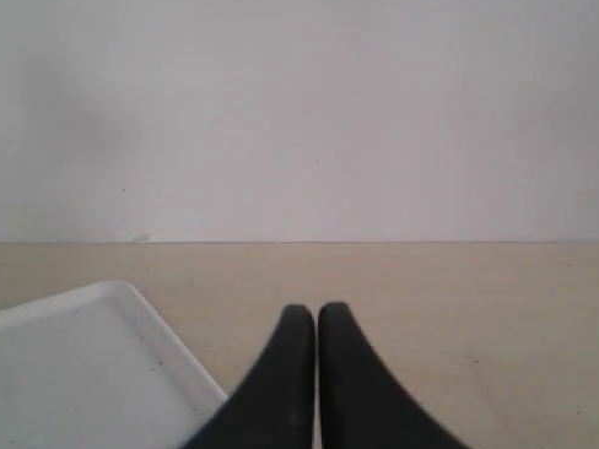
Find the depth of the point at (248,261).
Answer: Close to 692 mm.
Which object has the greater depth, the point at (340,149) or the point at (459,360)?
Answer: The point at (340,149).
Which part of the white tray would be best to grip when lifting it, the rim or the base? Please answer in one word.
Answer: Rim
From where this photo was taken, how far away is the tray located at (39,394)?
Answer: That's 485 mm.
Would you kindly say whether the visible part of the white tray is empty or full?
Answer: It looks empty
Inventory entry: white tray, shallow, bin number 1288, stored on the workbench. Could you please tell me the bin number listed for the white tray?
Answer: The bin number listed for the white tray is 1288.
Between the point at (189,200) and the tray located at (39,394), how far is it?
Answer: About 288 mm, straight-line.
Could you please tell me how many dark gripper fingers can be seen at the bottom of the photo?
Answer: Two fingers
